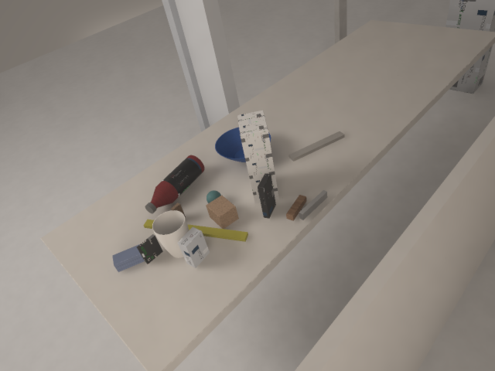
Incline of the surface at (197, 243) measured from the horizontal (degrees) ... 90
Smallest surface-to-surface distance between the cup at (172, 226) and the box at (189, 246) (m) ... 0.006
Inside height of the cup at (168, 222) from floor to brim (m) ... 0.096
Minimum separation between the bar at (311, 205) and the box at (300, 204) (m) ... 0.010
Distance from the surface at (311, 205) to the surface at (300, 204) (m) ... 0.029
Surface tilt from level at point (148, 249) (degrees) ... 90
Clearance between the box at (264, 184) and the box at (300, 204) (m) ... 0.044
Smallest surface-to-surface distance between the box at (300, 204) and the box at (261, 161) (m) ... 0.052
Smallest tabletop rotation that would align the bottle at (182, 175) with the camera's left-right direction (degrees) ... 58
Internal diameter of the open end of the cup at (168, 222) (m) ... 0.076
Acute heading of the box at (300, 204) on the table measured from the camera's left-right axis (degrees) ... 58
